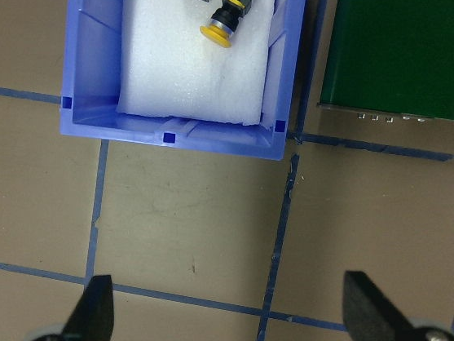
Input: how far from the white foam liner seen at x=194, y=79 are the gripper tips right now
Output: roughly 30.1 centimeters
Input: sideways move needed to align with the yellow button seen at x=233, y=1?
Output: From here, 2.4 centimeters right.
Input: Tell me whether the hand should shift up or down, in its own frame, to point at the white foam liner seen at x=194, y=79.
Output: The gripper should go up.
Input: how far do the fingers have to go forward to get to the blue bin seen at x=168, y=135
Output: Looks like 17.9 centimeters.
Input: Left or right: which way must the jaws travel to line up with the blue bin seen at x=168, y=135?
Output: Left, as far as I can tell.
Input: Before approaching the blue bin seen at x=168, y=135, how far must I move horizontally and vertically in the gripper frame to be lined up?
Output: Shift 3.8 centimeters left and 4.7 centimeters up.
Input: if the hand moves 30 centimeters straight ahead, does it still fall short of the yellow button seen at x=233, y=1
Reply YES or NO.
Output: NO
